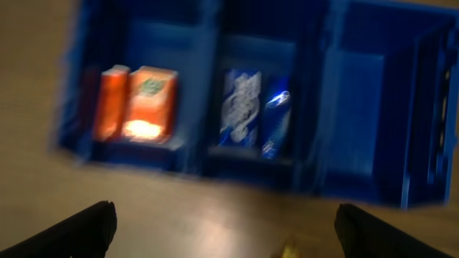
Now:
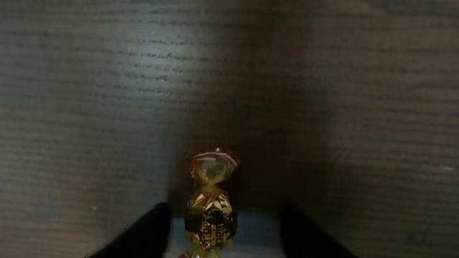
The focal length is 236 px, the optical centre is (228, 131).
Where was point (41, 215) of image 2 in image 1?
out of view
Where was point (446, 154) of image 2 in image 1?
out of view
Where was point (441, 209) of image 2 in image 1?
out of view
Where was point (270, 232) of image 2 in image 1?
on the gripper
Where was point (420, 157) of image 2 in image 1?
out of view
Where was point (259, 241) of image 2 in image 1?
on the gripper
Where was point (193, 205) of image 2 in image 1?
on the gripper
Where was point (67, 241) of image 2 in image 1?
out of view
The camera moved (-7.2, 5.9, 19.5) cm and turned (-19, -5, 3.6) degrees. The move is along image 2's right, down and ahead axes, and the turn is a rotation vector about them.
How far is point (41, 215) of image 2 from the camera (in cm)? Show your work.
Match in image 1: out of view, so can't triangulate
Depth by eye: about 10.7 cm
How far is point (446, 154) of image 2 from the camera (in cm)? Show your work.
Match in image 1: out of view, so can't triangulate
Depth by eye: about 9.1 cm
